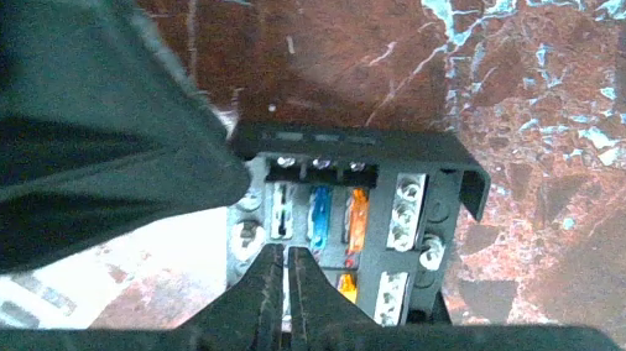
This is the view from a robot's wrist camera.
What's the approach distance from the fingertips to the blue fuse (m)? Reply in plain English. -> The blue fuse is 0.023 m ahead.
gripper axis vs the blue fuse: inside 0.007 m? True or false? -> false
